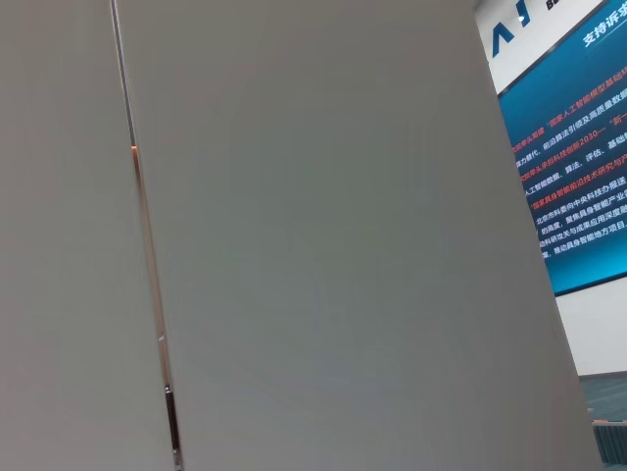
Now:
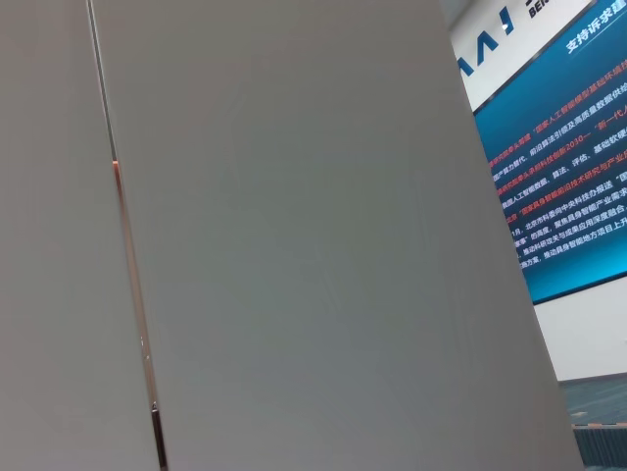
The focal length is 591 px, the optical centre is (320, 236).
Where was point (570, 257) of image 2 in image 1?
[578, 254]
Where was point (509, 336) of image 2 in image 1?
[529, 332]
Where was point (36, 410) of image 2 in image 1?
[50, 396]
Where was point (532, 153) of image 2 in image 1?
[545, 147]
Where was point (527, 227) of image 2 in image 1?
[538, 222]
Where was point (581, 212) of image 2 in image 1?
[593, 208]
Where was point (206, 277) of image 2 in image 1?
[223, 265]
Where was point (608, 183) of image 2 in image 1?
[622, 179]
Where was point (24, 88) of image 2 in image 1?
[43, 68]
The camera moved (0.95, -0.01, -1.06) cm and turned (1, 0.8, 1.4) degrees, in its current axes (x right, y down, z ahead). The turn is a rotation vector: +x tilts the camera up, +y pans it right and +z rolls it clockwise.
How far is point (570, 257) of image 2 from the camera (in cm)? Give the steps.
Same point in image 1: (578, 254)
Lens distortion: small
With the camera's turn undone = (578, 254) rotated by (-1, -0.8, -1.4) degrees = (569, 258)
Shift in x = 569 - 570 = -1 px, too small to triangulate
Estimated depth: about 626.0 cm
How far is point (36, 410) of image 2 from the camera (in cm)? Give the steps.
Same point in image 1: (50, 396)
Lens distortion: small
With the camera's turn undone = (50, 396) rotated by (-1, -0.8, -1.4) degrees = (43, 415)
Shift in x = 43 - 36 = 7 px, too small to triangulate
Estimated depth: about 39.8 cm
